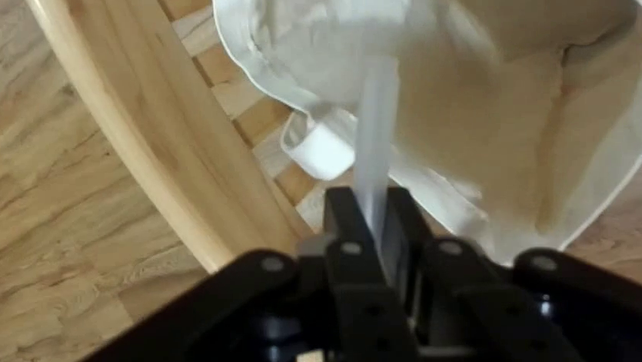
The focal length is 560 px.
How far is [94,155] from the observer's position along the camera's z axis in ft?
5.162

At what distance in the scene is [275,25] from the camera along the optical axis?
38.3 cm

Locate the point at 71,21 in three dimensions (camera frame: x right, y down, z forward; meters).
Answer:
(-0.125, -0.080, 0.271)

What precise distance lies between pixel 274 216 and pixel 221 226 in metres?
0.039

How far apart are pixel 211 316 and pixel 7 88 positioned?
5.653 feet

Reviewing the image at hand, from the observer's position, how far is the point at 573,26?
1.933 ft

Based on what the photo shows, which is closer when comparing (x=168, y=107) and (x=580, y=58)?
(x=168, y=107)

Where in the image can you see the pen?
(377,118)

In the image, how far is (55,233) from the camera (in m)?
1.775

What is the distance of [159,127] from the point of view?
295 mm

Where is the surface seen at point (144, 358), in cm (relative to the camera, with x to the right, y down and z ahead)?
(-2.9, 2.9, 9.0)

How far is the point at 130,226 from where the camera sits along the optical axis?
1.658 m

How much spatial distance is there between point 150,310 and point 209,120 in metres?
1.612

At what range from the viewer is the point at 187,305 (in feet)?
0.342

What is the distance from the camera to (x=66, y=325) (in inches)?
78.13

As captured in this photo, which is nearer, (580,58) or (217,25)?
(217,25)

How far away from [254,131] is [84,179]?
1444mm

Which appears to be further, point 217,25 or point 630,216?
point 630,216
